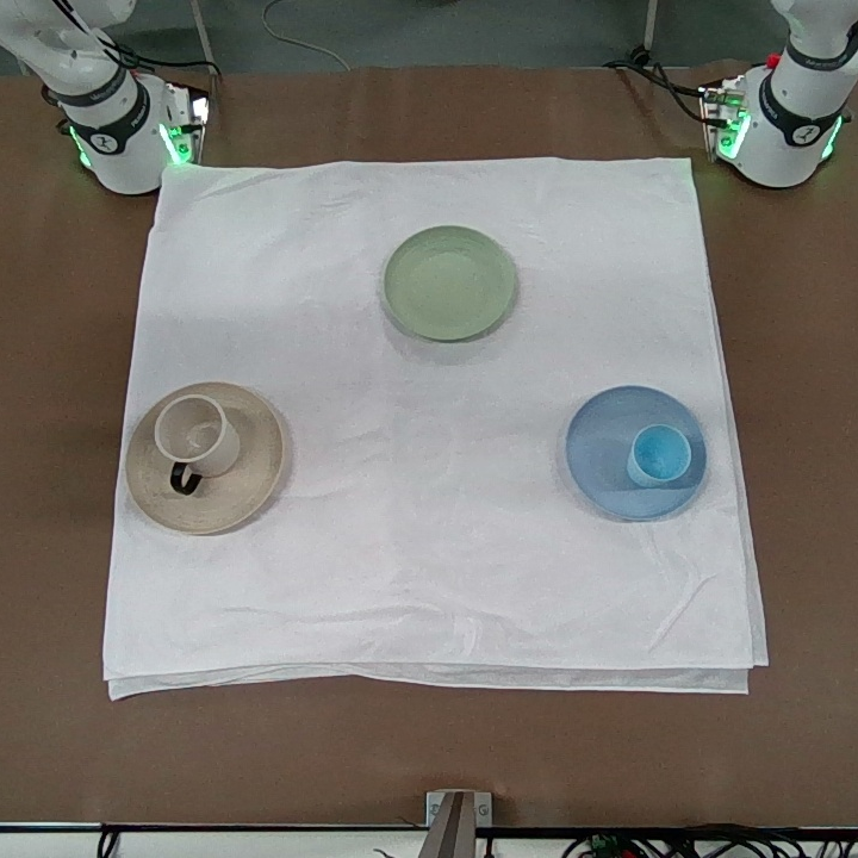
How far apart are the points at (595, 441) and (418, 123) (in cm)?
63.1
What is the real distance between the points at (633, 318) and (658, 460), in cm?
23.1
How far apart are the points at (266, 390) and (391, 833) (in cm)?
61.4
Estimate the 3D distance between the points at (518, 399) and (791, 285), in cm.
46.6
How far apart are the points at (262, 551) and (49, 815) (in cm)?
40.6
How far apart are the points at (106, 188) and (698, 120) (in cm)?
99.1
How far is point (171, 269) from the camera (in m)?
1.233
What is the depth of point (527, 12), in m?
2.476
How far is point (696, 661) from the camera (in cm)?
101.0
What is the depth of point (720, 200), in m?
1.269
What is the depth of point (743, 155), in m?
1.268
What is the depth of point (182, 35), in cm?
247.4
